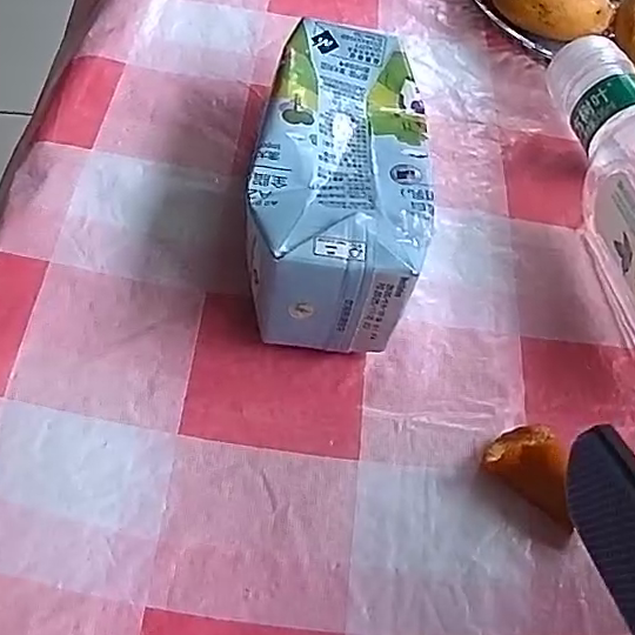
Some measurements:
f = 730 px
### In which direction, left or right, would the orange peel travel across the frame if it were brought toward the middle?
left

### If the orange peel were dragged vertically to the bottom of the photo, would the bottom-right quarter contain it?
yes

